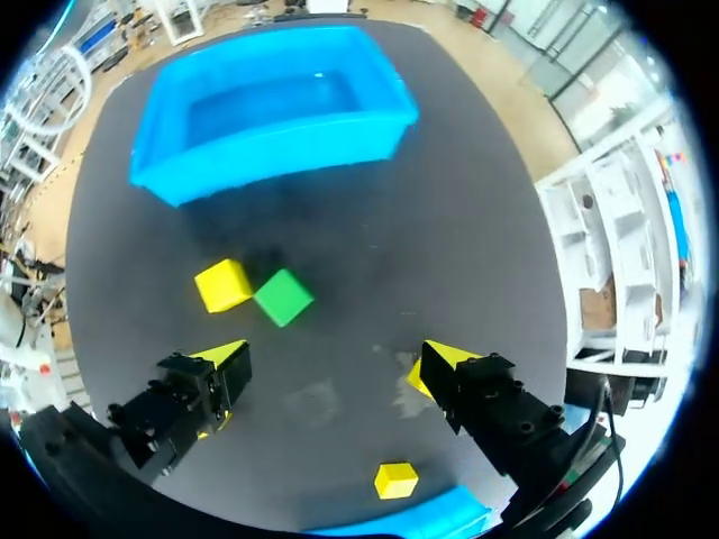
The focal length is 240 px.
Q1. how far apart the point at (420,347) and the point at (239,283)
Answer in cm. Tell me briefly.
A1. Somewhere around 15.3cm.

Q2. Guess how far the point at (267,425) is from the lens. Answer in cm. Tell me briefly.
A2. Estimated at 16.2cm.

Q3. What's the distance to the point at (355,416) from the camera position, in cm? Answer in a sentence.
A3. It's 17.1cm away.

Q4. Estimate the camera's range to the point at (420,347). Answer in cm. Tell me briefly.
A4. Around 18.6cm.

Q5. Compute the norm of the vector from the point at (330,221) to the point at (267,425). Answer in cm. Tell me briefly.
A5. Best guess: 18.6cm.

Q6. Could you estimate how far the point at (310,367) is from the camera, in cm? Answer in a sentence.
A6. I'd estimate 17.5cm.

